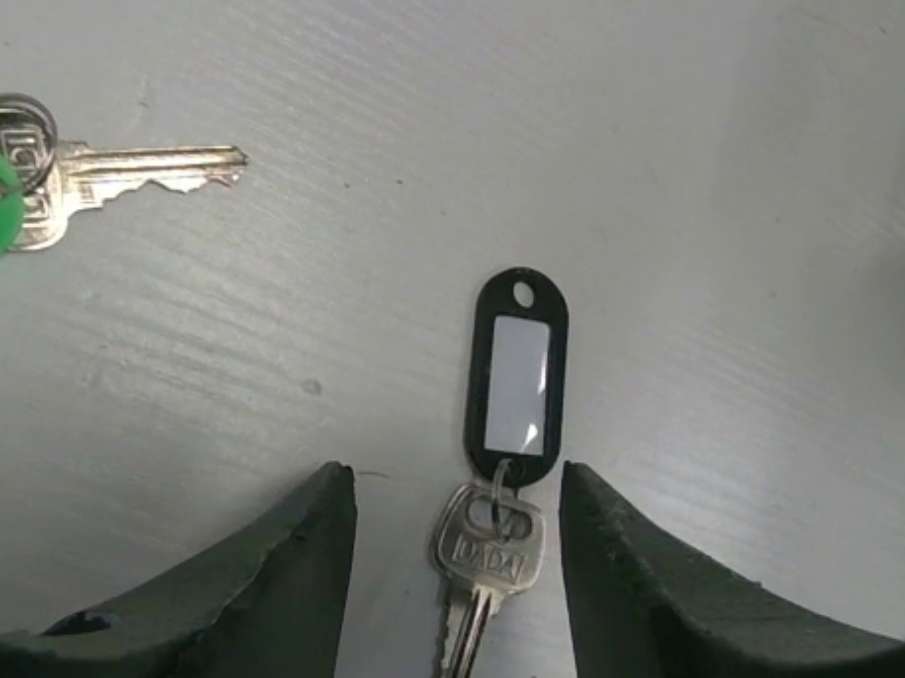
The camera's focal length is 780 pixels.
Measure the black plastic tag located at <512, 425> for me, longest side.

About 4.9 cm.

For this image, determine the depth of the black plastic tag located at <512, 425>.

About 16.8 cm.

